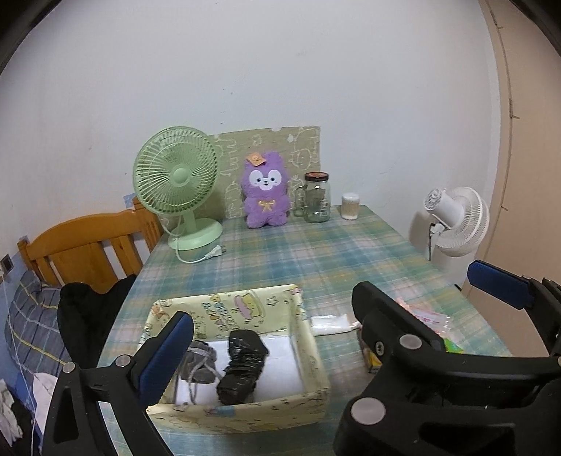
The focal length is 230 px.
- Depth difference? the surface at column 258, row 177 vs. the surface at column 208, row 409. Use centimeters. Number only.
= 50.0
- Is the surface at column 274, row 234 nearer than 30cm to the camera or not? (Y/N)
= N
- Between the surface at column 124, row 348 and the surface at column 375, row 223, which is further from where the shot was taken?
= surface at column 375, row 223
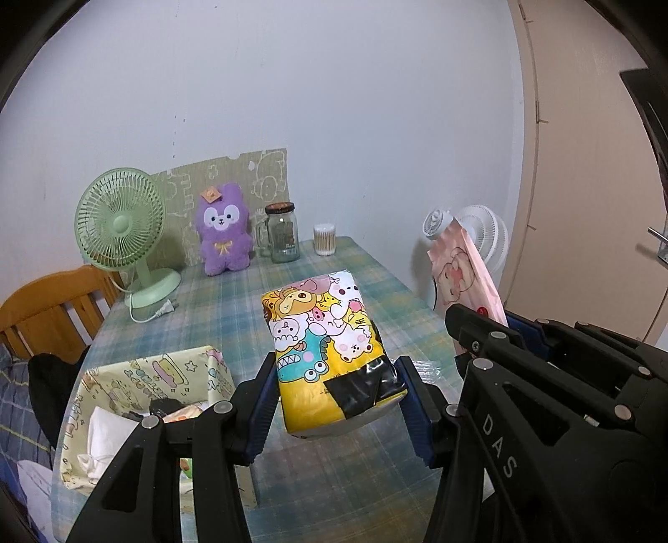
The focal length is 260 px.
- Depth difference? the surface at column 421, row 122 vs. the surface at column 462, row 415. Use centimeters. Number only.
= 60.8
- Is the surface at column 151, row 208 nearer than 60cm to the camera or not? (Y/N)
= Y
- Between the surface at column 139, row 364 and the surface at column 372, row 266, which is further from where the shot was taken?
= surface at column 372, row 266
